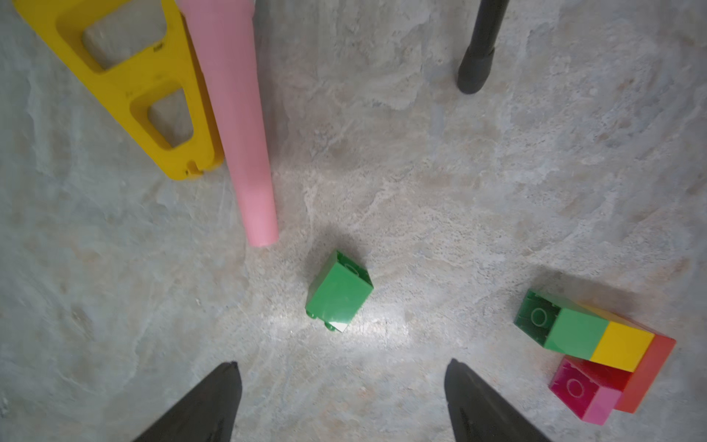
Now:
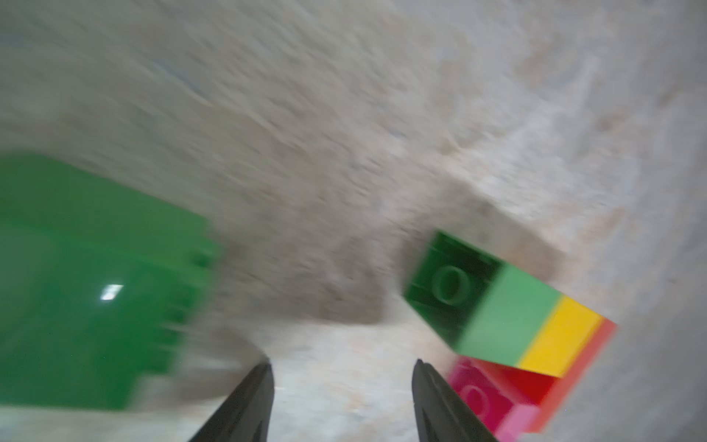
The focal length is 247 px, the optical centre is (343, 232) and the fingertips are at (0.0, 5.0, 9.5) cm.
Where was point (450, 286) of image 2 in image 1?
[540, 317]
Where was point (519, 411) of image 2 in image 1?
[603, 391]
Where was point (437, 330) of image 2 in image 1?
[534, 338]
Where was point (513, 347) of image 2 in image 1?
[583, 348]
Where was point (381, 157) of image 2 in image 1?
[494, 263]
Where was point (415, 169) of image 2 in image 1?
[511, 264]
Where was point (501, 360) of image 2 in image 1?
[579, 356]
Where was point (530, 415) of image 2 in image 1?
[617, 397]
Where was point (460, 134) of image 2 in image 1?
[533, 246]
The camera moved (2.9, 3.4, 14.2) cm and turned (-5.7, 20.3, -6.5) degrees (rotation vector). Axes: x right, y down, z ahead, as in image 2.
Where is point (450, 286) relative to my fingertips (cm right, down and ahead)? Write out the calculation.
In image 1: (540, 317)
Lens distortion: small
Corrected for the turn = (540, 317) rotated by (5.7, -20.3, 6.5) degrees = (415, 291)
Disparity in x = 415 - 450 = -35 px
Pixels from centre = 415 - 343 = 72 px
Depth = (focal length * move right - pixels from centre * move ahead) / disparity = (247 * 2.9 - 72 * 14.2) / (-35) = (716.3 - 1022.4) / (-35) = -306.1 / (-35) = 8.7 cm
Right of the camera = (x - centre x) * depth / focal length = (450 - 343) * 8.7 / 247 = 3.8 cm
Down from the camera = (y - centre y) * depth / focal length = (286 - 232) * 8.7 / 247 = 1.9 cm
Offset = (right, down, depth) - fingertips = (3.8, 1.9, 8.7) - (0.0, 5.0, 9.5) = (3.8, -3.1, -0.8) cm
Between the fingers? no
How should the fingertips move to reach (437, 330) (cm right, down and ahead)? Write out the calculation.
In image 1: (534, 338)
Lens distortion: small, but non-square pixels can throw off triangulation
Estimated depth ~ 8.5 cm
Right of the camera ~ 3.2 cm
Down from the camera ~ 3.2 cm
Offset = (right, down, depth) - fingertips = (3.2, 3.2, 8.5) - (0.0, 5.0, 9.5) = (3.2, -1.8, -1.0) cm
Between the fingers? no
